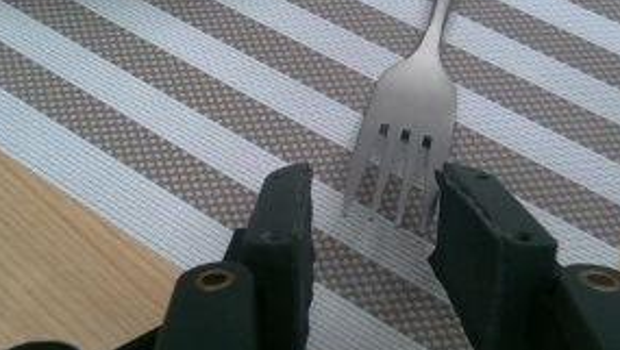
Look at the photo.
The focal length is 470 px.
Q: Camera-to-spot at (57, 220) range? (in millimetres) Just the number.
A: 124
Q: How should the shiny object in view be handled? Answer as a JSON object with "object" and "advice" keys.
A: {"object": "fork", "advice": "Grip it by the handle or the solid part of the head rather than the tips of the tines, and lift gently so the tines don't snag the woven mat."}
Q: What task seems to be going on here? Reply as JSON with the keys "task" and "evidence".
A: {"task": "probably picking up or placing a fork", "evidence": "the open gripper jaws are close to the fork's tines"}
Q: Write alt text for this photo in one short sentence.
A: A metal fork lies on a striped woven mat in front of two dark gripper jaws.
Q: Range to the fork at (414, 107)? (in millimetres) Just the number.
A: 124
Q: At what distance from the camera does the striped placemat at (199, 57) appear? (in millimetres) Just the number.
A: 140
